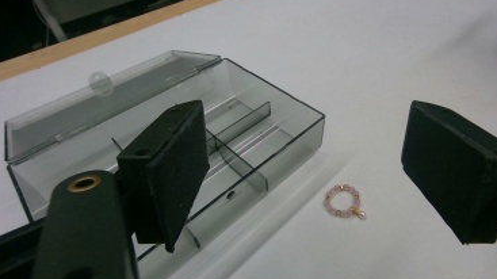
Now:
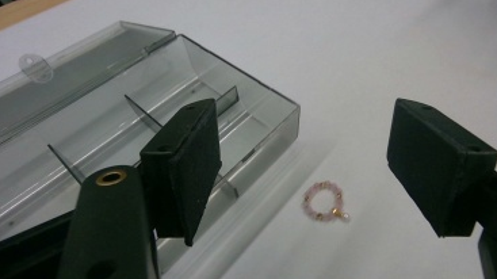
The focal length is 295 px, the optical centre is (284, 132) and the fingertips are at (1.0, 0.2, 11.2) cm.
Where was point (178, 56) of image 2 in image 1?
[221, 76]
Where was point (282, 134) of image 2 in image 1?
[306, 142]
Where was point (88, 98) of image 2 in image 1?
[147, 103]
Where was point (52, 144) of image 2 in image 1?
[115, 138]
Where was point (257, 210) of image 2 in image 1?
[283, 205]
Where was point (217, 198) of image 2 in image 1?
[245, 193]
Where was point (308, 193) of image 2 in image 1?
[329, 193]
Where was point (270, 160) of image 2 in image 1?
[295, 165]
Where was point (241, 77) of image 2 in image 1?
[275, 93]
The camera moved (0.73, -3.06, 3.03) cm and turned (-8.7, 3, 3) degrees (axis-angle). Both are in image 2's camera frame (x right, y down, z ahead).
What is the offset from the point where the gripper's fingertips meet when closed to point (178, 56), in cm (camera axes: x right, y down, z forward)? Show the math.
In image 1: (221, 76)
Lens distortion: small
Corrected for the turn = (221, 76) rotated by (8.7, -3, -3) degrees = (197, 31)
Disparity in y = 31 - 56 = -25 px
Pixels from centre = 31 - 132 = -101 px
Depth = (focal length * move down - pixels from centre * move ahead) / disparity = (295 * (-3.06) - (-101) * 3.03) / (-25) = (-902.7 - (-306.03)) / (-25) = -596.67 / (-25) = 23.9 cm
Right of the camera: about -8.7 cm
Down from the camera: about -6.3 cm
Offset = (right, down, depth) - fingertips = (-8.7, -6.3, 23.9) - (1.0, 0.2, 11.2) = (-9.7, -6.5, 12.7) cm
Would closing now pinch that exact spot? no
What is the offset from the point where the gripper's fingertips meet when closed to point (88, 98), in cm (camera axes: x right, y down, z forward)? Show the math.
In image 1: (147, 103)
Lens distortion: small
Corrected for the turn = (147, 103) rotated by (8.7, -3, -3) degrees = (121, 63)
Disparity in y = 63 - 98 = -35 px
Pixels from centre = 63 - 132 = -69 px
Depth = (focal length * move down - pixels from centre * move ahead) / disparity = (295 * (-3.06) - (-69) * 3.03) / (-35) = (-902.7 - (-209.07)) / (-35) = -693.63 / (-35) = 19.8 cm
Right of the camera: about -13.3 cm
Down from the camera: about -2.4 cm
Offset = (right, down, depth) - fingertips = (-13.3, -2.4, 19.8) - (1.0, 0.2, 11.2) = (-14.3, -2.6, 8.6) cm
Would closing now pinch that exact spot? no
